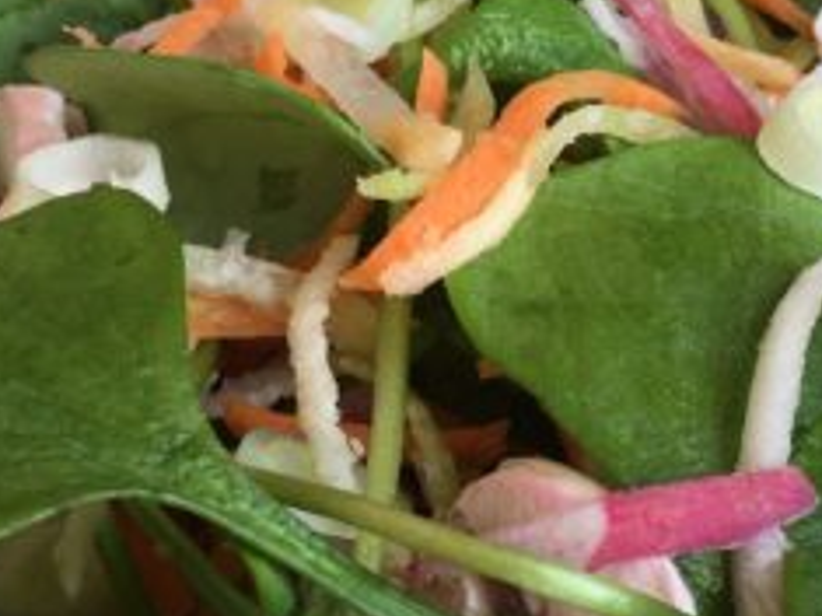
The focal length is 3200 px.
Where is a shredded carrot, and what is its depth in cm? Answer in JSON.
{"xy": [498, 166], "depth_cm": 36.1}
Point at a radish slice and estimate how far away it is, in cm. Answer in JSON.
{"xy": [764, 449], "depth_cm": 34.1}
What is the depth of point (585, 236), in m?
0.357
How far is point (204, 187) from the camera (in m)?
0.381
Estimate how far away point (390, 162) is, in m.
0.369
